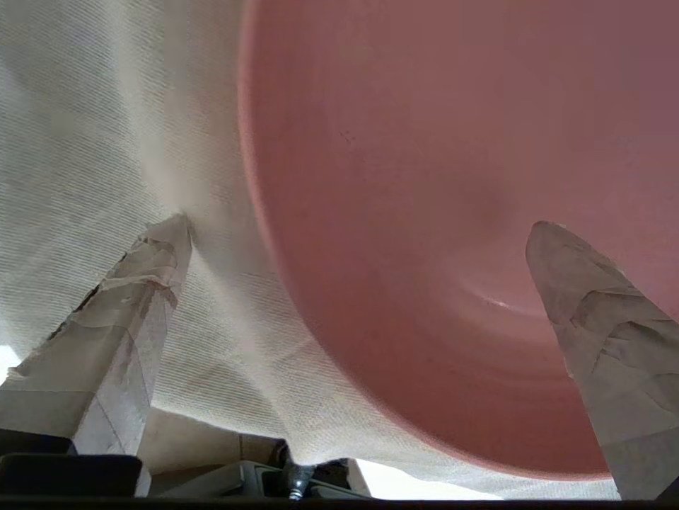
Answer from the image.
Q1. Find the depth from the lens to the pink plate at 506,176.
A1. 136 mm

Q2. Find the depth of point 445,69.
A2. 127 mm

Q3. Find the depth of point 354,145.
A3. 127 mm

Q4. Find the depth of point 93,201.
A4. 127 mm

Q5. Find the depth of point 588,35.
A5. 130 mm

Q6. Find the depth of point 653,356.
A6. 78 mm

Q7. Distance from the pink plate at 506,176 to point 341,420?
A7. 88 mm

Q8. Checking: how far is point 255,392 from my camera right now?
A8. 142 mm

